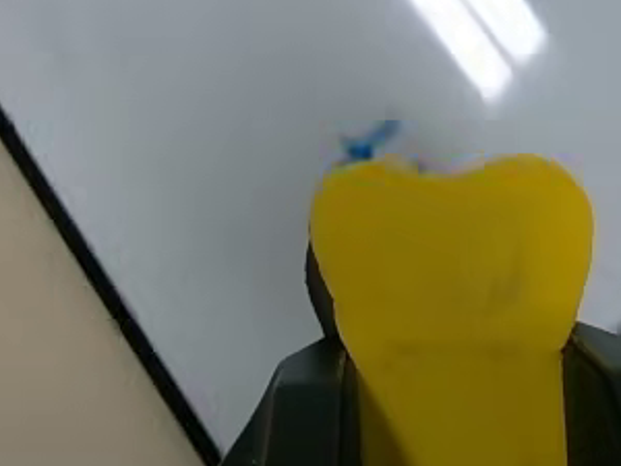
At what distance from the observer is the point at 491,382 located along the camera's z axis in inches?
3.38

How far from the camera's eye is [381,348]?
87 millimetres

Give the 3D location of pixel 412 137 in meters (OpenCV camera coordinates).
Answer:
(0.022, -0.020, 0.171)

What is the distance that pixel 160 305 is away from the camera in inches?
7.14

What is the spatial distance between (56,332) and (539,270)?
0.12 metres

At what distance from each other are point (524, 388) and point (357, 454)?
0.02m

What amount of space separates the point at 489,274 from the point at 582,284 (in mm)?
11

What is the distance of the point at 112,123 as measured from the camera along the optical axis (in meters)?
0.19

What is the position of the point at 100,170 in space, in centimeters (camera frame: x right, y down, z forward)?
(-4.7, -1.4, 18.8)

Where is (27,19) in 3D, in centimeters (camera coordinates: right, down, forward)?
(-6.5, -4.9, 19.7)

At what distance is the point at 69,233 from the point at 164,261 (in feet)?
0.08

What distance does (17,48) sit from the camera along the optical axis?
197mm

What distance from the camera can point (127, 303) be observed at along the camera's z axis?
0.602 ft

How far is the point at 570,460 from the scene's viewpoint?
83mm

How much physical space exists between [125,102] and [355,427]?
0.413 ft

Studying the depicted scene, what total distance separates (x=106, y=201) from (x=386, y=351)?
0.377ft

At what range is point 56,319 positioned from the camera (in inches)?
7.17

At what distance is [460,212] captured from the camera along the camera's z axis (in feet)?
0.30
